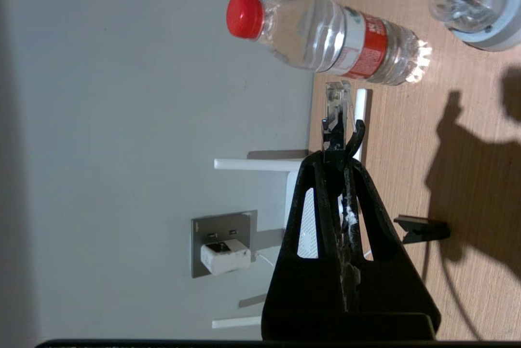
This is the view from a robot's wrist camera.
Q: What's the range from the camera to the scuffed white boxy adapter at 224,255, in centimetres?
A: Roughly 45.7 cm.
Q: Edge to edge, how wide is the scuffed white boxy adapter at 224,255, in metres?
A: 0.045 m, roughly.
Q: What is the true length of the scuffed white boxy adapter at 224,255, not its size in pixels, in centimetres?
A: 7.2 cm end to end.
